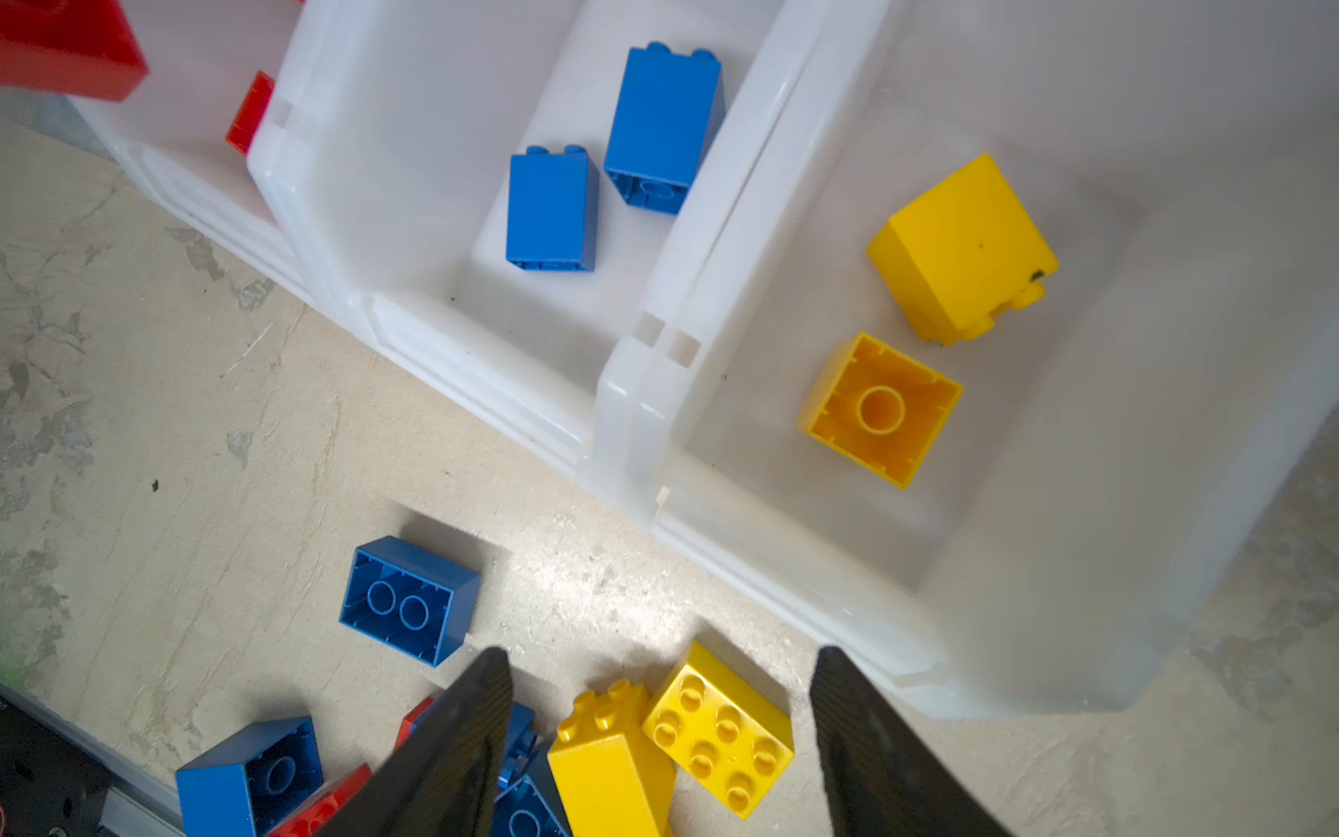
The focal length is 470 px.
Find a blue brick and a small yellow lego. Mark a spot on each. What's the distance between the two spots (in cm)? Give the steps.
Blue brick: pixel (411, 594), depth ≈ 19.4 cm
Small yellow lego: pixel (959, 254), depth ≈ 13.9 cm
Offset in the image plane ≈ 22.2 cm
Depth offset = 19.4 − 13.9 = 5.5 cm
Total distance = √(offset in the image plane² + depth offset²) = √(22.2² + 5.5²) = 22.9 cm
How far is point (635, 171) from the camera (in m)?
0.16
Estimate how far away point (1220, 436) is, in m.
0.10
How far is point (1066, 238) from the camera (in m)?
0.16
